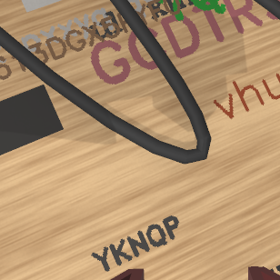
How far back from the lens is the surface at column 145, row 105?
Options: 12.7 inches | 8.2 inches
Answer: 8.2 inches
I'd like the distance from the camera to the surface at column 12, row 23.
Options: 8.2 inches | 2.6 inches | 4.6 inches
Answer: 8.2 inches
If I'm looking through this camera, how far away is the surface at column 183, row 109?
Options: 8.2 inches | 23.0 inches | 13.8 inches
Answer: 8.2 inches
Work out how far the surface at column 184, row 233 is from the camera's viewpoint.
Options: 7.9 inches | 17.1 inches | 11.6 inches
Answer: 7.9 inches
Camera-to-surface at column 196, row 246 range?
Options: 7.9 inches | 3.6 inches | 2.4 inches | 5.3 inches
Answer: 7.9 inches
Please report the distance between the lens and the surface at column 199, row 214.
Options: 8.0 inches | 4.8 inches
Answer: 8.0 inches
